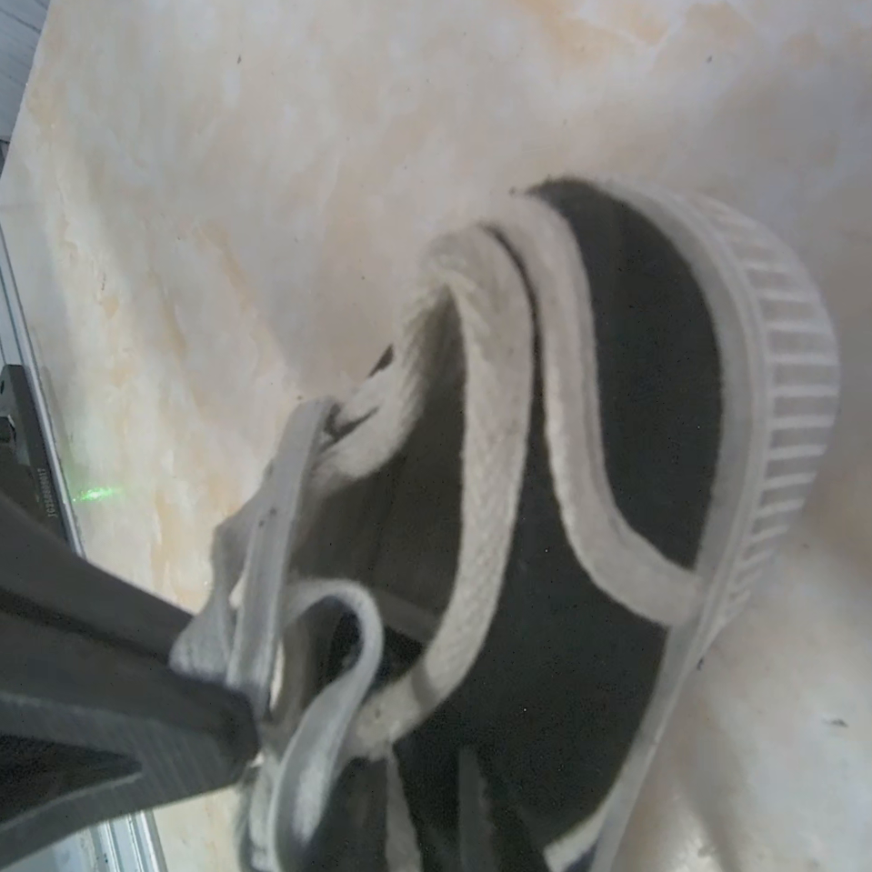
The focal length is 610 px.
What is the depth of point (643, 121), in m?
0.138
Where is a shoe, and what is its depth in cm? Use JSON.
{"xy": [504, 537], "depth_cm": 7.6}
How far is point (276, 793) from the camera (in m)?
0.085
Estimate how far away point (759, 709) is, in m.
0.123
